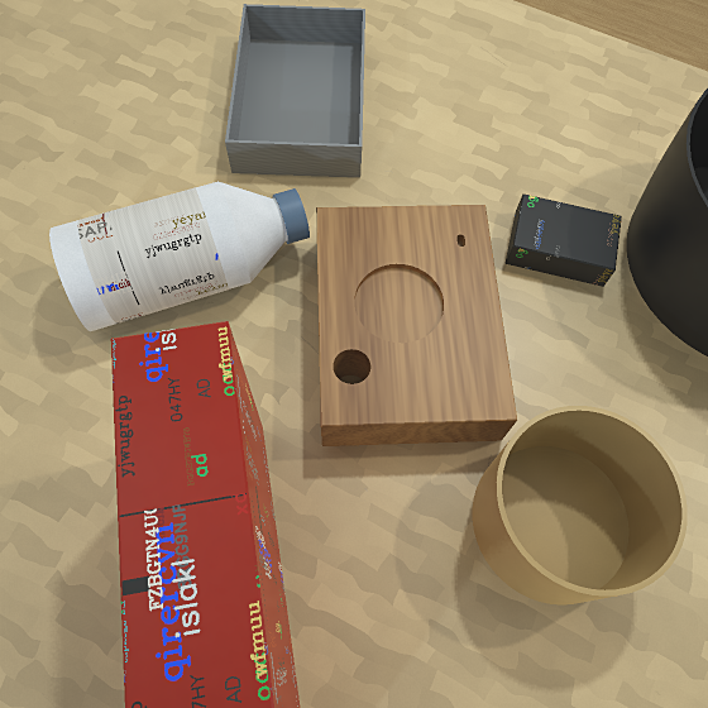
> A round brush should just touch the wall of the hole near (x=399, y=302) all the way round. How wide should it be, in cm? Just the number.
4.9
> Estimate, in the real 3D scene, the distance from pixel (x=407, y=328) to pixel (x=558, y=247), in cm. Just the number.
11.3
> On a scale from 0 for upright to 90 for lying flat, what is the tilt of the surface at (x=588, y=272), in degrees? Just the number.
0
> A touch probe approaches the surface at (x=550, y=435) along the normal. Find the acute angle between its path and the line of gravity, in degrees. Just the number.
90
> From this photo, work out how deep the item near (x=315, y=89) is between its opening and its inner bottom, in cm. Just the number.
2.8
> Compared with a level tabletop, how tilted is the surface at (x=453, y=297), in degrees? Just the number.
0
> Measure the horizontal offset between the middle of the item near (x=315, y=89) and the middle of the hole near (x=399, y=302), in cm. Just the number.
18.8
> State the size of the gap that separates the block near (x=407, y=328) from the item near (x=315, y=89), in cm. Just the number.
5.0
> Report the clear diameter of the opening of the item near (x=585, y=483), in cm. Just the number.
8.1
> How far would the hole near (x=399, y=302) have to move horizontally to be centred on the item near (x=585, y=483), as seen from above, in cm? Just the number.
13.8
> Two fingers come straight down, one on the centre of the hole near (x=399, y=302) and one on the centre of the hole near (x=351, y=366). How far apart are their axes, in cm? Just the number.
4.7
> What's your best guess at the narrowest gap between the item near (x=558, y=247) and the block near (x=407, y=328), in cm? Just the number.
1.7
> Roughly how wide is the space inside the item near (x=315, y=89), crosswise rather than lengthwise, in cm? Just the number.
8.2
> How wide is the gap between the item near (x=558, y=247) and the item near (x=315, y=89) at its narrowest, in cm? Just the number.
10.5
